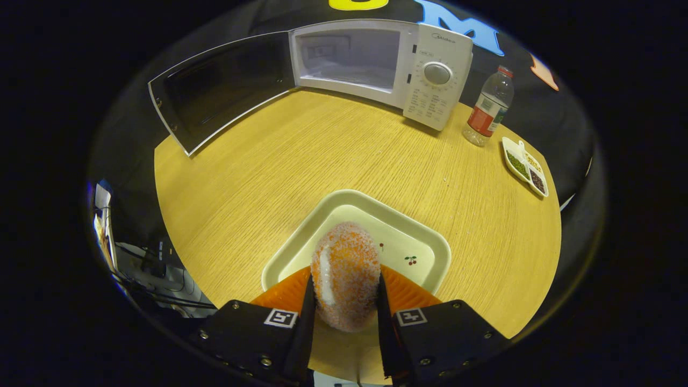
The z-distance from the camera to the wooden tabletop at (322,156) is 24.9 centimeters.
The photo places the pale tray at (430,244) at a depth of 17.5 centimeters.
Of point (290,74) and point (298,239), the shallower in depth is point (298,239).
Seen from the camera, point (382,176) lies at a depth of 23.0 centimeters.
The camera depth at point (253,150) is 25.8 centimeters.
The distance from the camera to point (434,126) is 27.1 centimeters.
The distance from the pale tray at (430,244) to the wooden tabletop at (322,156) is 20.1 centimeters.
